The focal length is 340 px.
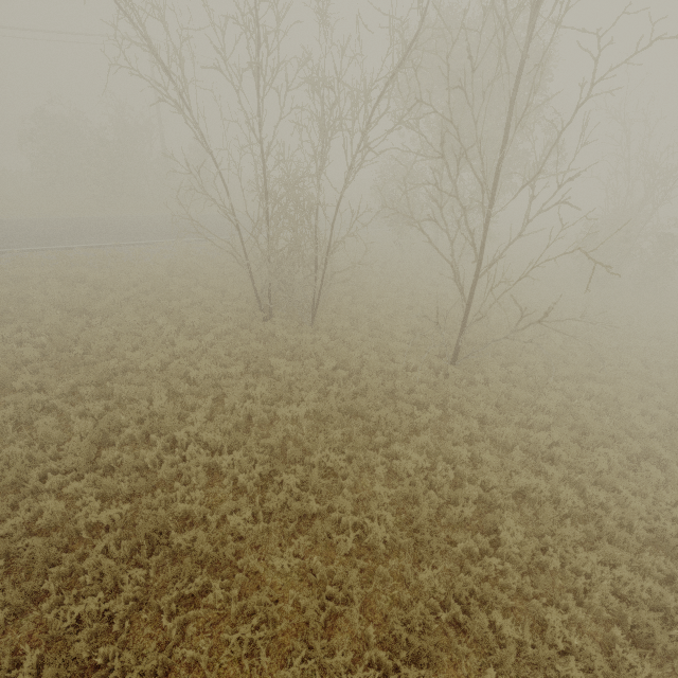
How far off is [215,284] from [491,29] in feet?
65.7

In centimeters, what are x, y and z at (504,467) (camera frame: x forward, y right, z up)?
(905, 442, -343)

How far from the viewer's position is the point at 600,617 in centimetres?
630

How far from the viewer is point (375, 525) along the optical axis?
6848 mm

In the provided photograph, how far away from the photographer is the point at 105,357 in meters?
11.3

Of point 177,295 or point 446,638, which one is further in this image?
point 177,295

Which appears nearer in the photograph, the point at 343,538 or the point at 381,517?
the point at 343,538

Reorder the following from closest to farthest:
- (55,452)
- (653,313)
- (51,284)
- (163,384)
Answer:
(55,452)
(163,384)
(51,284)
(653,313)

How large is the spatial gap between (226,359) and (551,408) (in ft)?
35.3

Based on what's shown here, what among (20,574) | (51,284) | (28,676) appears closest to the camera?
(28,676)

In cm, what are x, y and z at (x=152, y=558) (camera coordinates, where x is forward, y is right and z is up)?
(621, -343, -403)

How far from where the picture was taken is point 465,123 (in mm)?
18250

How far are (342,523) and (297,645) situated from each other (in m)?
2.17

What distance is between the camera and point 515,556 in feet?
22.5

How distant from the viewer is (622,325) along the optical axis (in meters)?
16.9

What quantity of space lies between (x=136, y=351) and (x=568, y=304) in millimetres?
20302

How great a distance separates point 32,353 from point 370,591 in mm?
11958

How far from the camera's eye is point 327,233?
27.4 metres

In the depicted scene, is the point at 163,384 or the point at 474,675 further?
the point at 163,384

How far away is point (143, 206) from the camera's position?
28.9m

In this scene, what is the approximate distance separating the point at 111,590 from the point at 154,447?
285 centimetres
